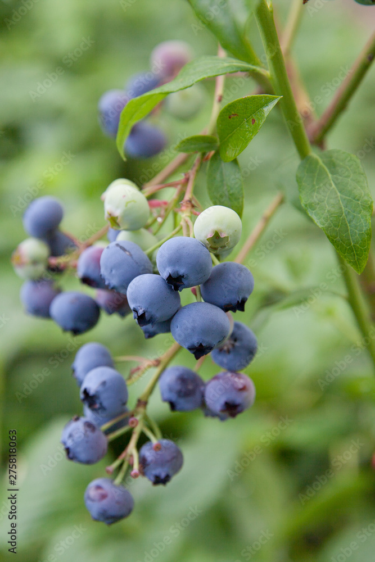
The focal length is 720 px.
* **distance from camera to the pale green unripe berry @ (125,206):** 17.6 cm
* **the unripe green berry @ (218,229) breadth:** 1.1 cm
* **grip width for the pale green unripe berry @ (125,206):** 1.1 cm
